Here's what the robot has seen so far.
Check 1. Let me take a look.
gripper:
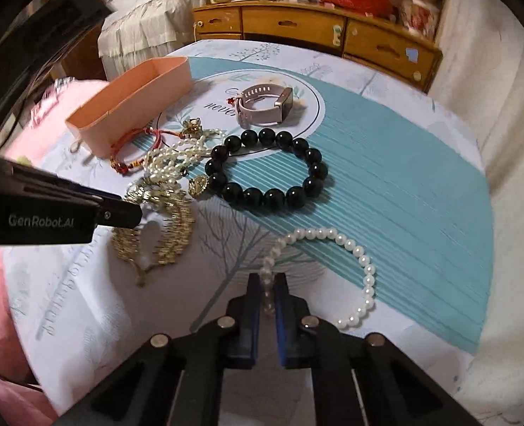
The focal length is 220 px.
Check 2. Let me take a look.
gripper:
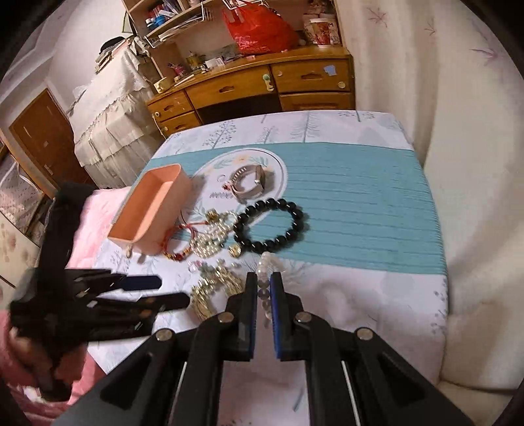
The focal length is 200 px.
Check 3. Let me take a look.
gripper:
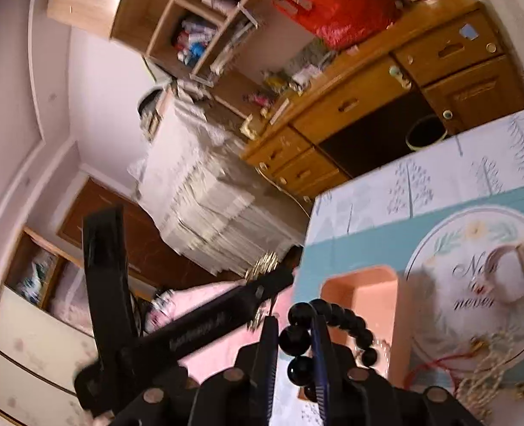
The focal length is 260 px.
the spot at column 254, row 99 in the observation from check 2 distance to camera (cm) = 84.5
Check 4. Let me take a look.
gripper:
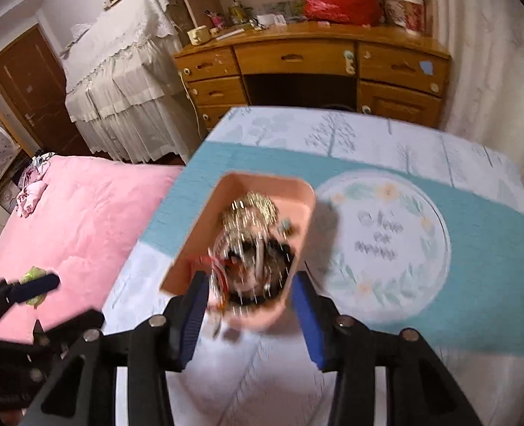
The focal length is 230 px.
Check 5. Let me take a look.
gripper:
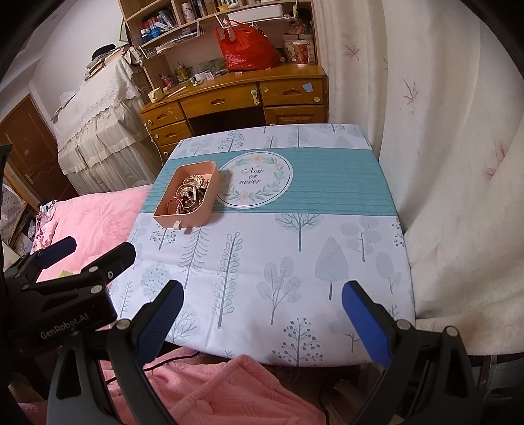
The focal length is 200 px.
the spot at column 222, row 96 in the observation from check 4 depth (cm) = 101.8
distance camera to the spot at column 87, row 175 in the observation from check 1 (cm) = 19.2
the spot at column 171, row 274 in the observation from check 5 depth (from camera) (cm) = 38.1
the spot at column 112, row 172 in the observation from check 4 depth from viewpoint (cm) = 70.8
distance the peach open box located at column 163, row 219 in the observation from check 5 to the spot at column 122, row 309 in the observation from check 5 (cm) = 24.1
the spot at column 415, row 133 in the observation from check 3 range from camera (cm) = 104.8
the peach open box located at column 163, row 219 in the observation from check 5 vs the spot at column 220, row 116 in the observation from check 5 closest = peach open box located at column 163, row 219 in the observation from check 5
